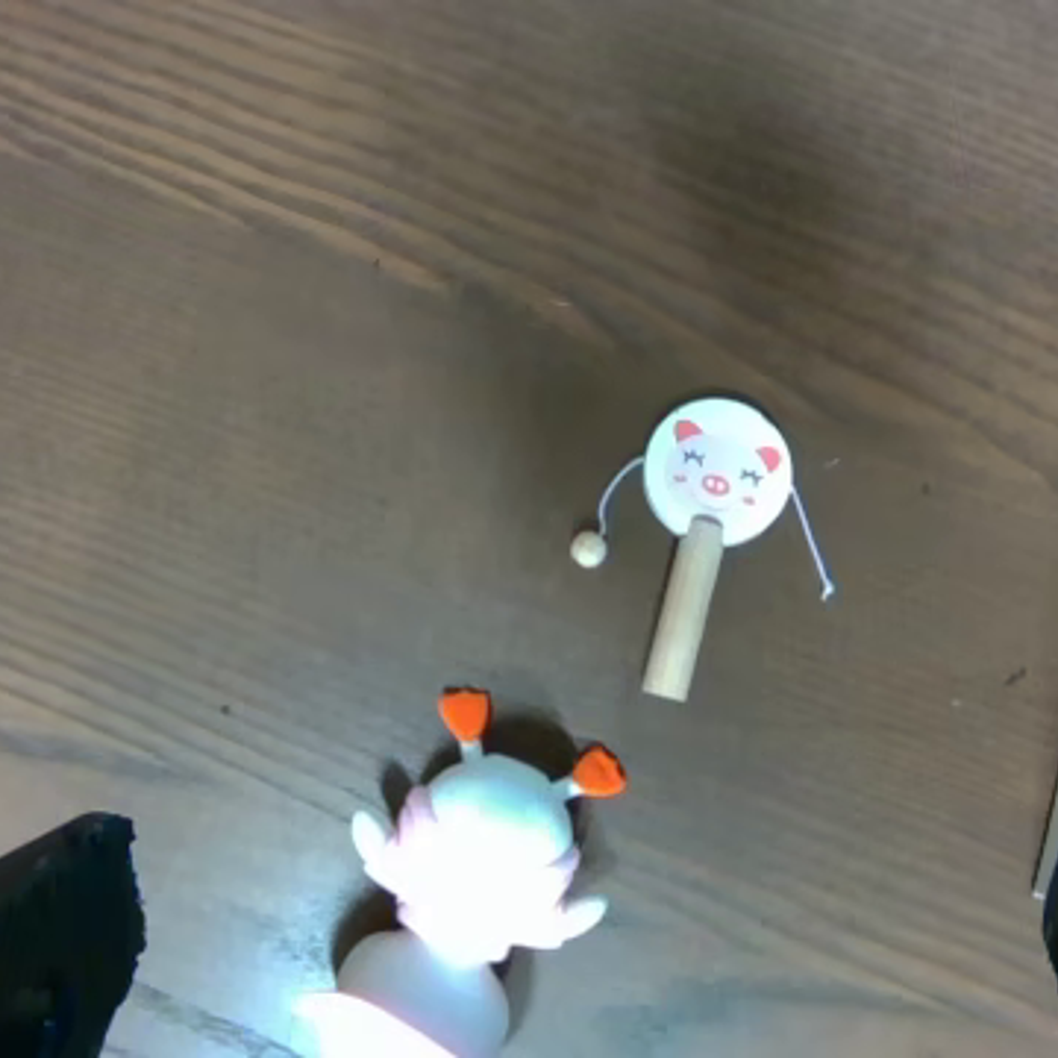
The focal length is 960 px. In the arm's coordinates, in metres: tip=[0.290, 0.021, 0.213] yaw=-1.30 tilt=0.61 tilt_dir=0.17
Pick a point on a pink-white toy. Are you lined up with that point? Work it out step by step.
Pink-white toy: at (477, 853)
Spot straight below the gripper: (527, 736)
Gap right in the image ≈ -0.015 m
Gap up in the image ≈ -0.030 m
Image right, in the arm's axes = (cos(yaw), sin(yaw)) = (cos(-1.30), sin(-1.30)) = (0.267, -0.964)
Image up, in the arm's axes = (-sin(yaw), cos(yaw)) = (0.964, 0.267)
Move = gap right * image right + gap up * image up = -0.015 * (0.267, -0.964) + (-0.030) * (0.964, 0.267) = (-0.033, 0.006) m
Target = tip + move = (0.290, 0.021) + (-0.033, 0.006) = (0.257, 0.027) m
Distance to move = sqrt((-0.033)^2 + 0.006^2) = 0.034 m
Lined up (within 0.02 m)? 0.034 >= 0.02, so no
